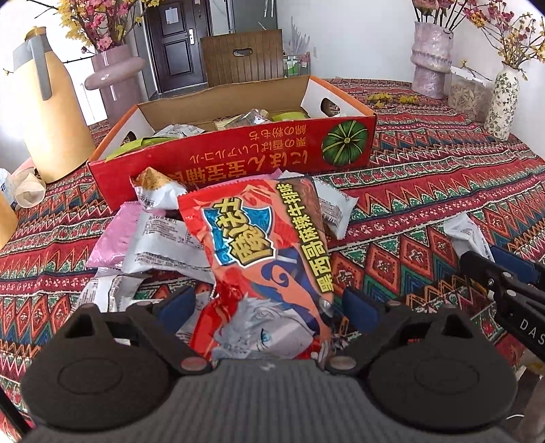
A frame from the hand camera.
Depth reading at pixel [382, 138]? 36 cm
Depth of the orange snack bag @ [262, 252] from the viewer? 15 cm
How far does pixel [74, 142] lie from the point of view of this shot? 35 cm
